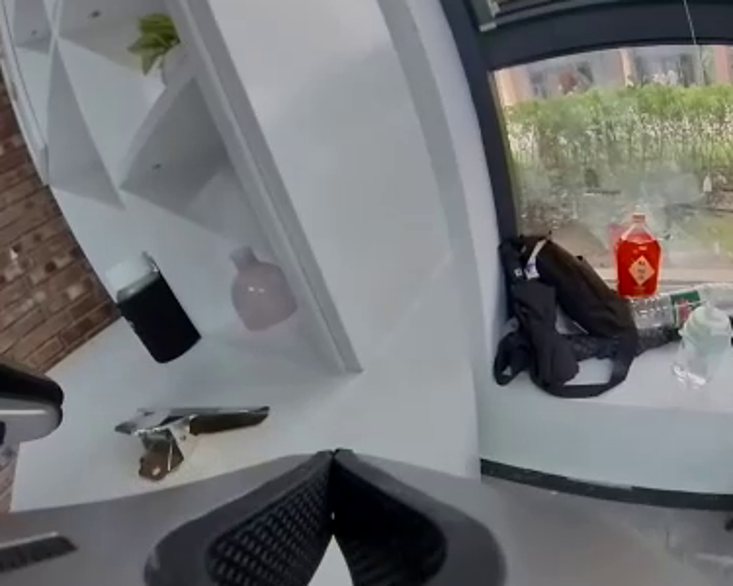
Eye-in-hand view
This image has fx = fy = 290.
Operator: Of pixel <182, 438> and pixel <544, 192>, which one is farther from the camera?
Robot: Pixel <544, 192>
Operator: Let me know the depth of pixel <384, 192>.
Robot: 25.3 centimetres
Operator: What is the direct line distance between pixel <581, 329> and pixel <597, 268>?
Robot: 18.5 centimetres
